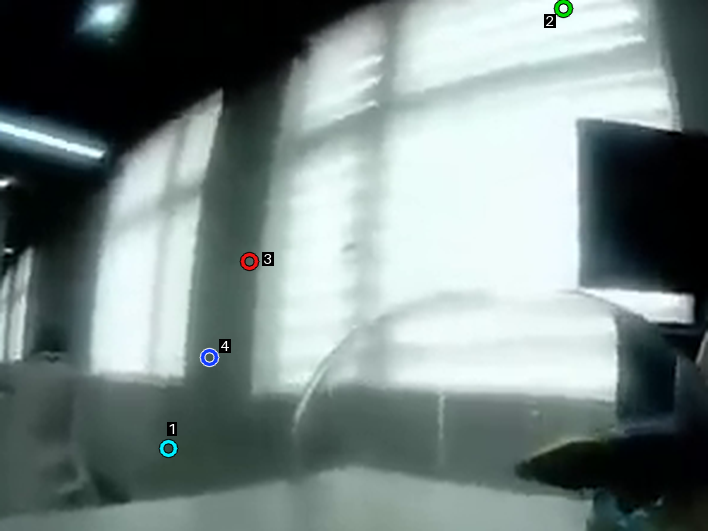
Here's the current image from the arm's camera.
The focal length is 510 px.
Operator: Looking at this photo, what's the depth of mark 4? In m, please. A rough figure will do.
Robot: roughly 2.4 m
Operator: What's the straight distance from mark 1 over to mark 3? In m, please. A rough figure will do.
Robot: roughly 1.2 m
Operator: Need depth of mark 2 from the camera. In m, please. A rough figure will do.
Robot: roughly 1.6 m
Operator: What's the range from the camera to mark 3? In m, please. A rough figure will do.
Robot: roughly 2.4 m
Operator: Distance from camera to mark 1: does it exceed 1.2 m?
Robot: yes
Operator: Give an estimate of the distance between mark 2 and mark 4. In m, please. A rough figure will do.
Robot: roughly 2.2 m
